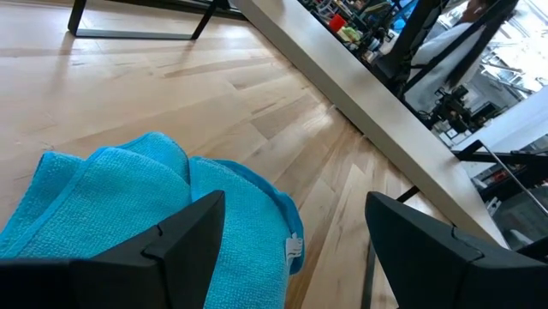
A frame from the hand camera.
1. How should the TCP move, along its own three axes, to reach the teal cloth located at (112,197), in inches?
4.7 in left / 1.3 in down / 2.6 in forward
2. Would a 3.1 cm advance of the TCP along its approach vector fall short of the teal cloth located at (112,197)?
yep
